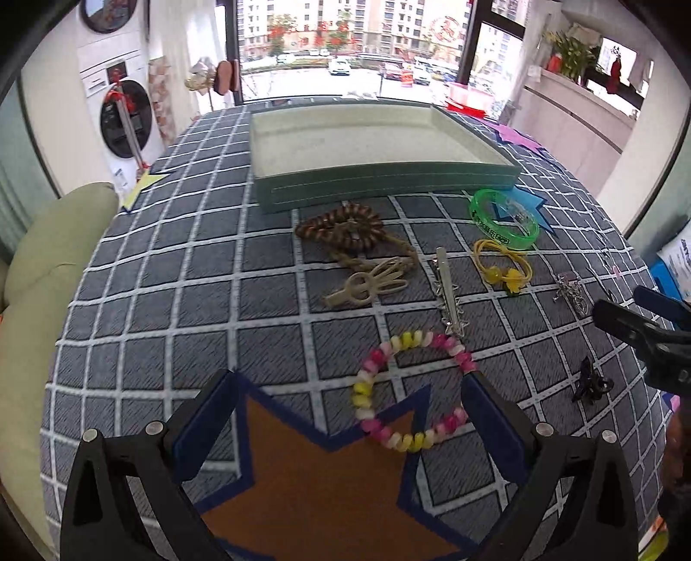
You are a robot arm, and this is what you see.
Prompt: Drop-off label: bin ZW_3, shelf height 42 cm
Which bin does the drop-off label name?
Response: Bin ZW_3

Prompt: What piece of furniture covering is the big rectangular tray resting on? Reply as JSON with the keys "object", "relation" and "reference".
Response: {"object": "tray", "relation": "on", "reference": "checked tablecloth"}

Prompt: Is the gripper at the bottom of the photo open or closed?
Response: The gripper is open.

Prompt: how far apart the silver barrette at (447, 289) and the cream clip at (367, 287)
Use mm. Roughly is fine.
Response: roughly 54 millimetres

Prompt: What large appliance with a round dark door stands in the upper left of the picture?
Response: It is a white front-loading washing machine.

